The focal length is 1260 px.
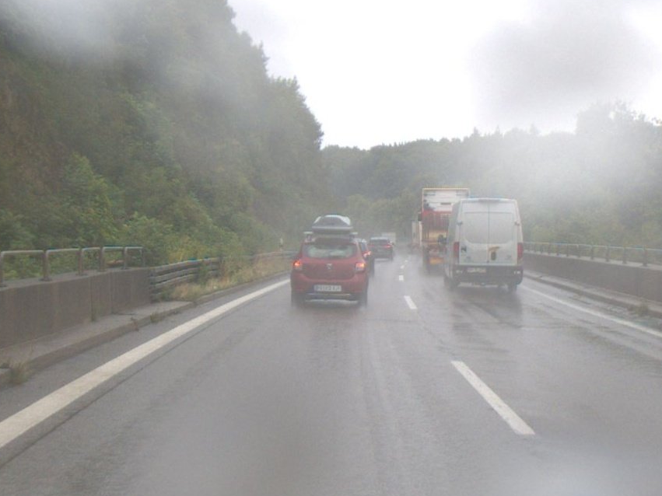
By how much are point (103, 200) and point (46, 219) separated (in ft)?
20.5

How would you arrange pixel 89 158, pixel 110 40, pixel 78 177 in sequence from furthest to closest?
pixel 110 40
pixel 89 158
pixel 78 177

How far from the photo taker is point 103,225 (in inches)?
1459

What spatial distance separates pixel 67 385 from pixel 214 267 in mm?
20649

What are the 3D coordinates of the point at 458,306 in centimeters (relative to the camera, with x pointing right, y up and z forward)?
(347, -153, 3416)

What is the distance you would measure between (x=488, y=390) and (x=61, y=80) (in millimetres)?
34919

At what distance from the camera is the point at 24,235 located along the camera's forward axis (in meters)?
32.6

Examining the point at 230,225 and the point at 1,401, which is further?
the point at 230,225

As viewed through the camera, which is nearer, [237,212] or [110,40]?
[110,40]

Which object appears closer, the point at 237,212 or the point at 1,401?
the point at 1,401

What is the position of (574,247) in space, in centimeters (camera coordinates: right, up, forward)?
(1228, 2, 6308)

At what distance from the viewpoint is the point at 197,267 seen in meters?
32.9

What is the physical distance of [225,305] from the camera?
27.6m

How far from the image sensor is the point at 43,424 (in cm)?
1005

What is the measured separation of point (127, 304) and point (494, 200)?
45.7 feet

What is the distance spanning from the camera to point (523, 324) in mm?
34201

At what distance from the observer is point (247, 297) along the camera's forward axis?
31536 mm

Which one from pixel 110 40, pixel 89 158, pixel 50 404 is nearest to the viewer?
pixel 50 404

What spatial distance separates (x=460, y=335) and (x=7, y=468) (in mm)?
26662

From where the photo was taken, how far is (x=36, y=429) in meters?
9.85

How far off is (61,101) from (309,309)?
19145 millimetres

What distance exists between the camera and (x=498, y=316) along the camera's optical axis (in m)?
34.1

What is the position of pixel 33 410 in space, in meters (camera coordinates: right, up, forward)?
(-2.57, -1.34, 10.93)
